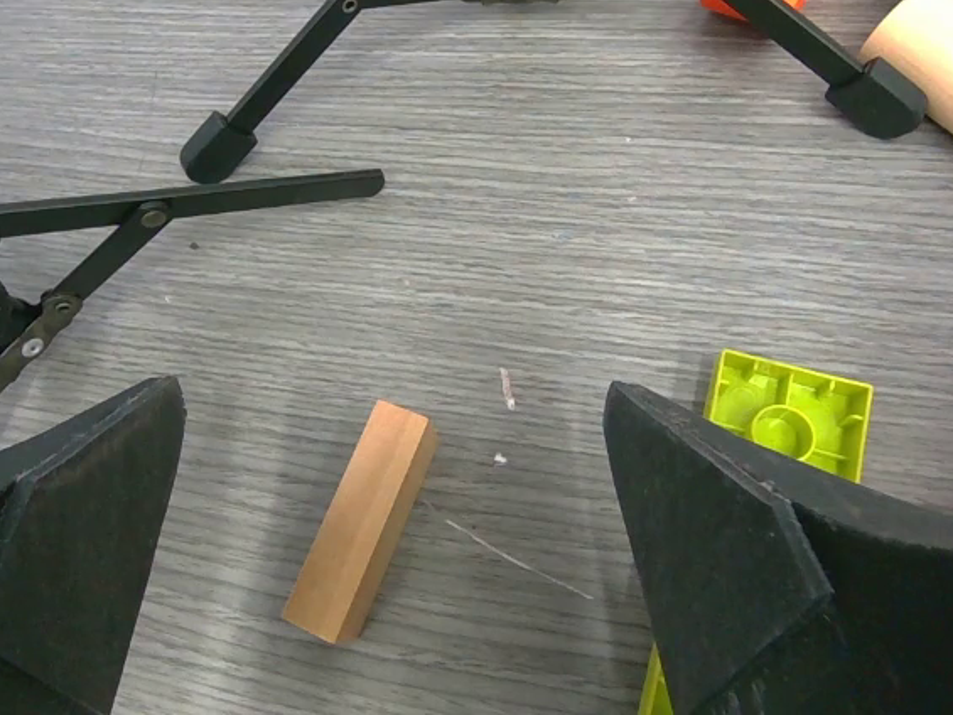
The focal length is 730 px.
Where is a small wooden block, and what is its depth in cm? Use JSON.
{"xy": [365, 516], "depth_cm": 15.3}
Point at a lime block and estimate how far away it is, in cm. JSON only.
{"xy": [795, 412], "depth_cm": 15.8}
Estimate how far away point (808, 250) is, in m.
0.185
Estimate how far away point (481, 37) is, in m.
0.229
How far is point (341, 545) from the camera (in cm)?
15.2
